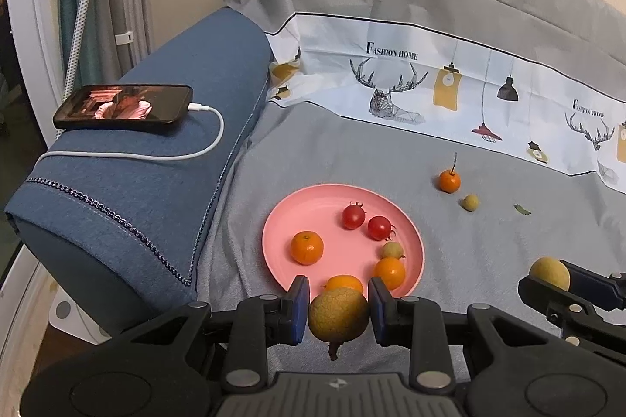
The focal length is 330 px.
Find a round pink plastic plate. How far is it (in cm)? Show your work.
Pixel: (313, 207)
Edges: (262, 241), (421, 240)
Size in pixels = √((421 - 262)² + (241 - 240)²) = 159 px
True size ≈ 20.2 cm
Distance from the camera = focal length · true size / size in pixels = 330 · 20.2 / 159 = 41.9 cm
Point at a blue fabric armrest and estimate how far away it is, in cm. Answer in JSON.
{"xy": [141, 217], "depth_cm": 24.1}
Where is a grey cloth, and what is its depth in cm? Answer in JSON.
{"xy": [580, 221], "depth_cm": 52.7}
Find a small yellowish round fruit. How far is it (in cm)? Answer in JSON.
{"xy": [546, 268], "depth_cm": 16.9}
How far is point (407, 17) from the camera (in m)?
0.655
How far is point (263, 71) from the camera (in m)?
0.590
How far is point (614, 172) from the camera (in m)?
0.678
